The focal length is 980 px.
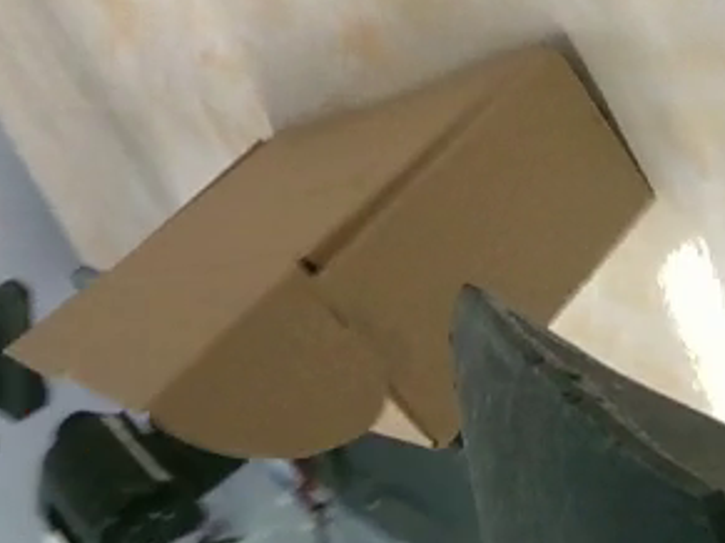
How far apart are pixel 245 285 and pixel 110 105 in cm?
34.8

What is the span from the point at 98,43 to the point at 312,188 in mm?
277

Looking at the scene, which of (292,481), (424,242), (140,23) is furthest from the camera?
(292,481)

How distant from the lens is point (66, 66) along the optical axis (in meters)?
0.563

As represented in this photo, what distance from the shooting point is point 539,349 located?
0.123m

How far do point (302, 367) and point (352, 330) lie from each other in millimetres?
15

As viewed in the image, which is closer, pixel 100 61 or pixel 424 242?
pixel 424 242

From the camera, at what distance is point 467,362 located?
0.478ft

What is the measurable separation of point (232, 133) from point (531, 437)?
1.126 ft

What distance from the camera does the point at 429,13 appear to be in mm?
289

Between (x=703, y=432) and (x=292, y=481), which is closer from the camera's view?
(x=703, y=432)

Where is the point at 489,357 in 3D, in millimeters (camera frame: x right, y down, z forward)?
(16, 11, 134)

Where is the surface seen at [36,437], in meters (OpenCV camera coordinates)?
(-0.301, 0.154, 0.888)

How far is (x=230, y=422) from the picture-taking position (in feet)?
0.684

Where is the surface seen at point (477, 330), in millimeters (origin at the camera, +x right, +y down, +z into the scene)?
(15, 8, 140)

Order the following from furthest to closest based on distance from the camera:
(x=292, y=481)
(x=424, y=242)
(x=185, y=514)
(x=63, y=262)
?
(x=63, y=262) → (x=292, y=481) → (x=185, y=514) → (x=424, y=242)

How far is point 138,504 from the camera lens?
56.8 centimetres

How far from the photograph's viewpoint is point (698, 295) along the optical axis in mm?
279

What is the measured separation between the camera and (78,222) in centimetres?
76.4

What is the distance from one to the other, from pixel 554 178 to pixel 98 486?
0.405m

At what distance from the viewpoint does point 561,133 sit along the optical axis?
252 mm

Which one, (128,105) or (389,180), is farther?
(128,105)

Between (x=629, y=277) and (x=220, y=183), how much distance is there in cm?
15.5
